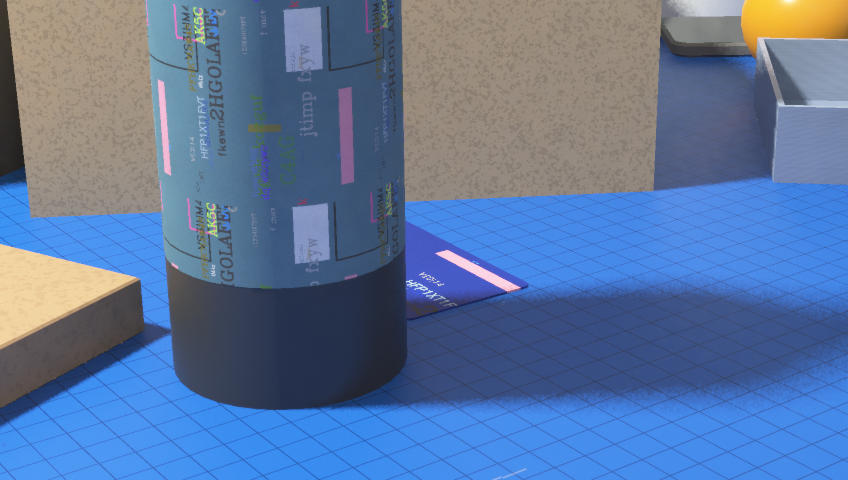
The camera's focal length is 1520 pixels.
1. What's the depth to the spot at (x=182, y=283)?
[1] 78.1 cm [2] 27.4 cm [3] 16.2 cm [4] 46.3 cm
[4] 46.3 cm
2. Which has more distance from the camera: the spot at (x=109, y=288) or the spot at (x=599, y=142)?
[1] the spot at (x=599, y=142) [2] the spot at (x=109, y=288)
[1] the spot at (x=599, y=142)
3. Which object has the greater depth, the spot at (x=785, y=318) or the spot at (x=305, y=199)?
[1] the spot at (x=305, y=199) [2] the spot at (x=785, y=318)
[2] the spot at (x=785, y=318)
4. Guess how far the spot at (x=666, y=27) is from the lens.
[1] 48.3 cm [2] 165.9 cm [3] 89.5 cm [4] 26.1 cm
[3] 89.5 cm
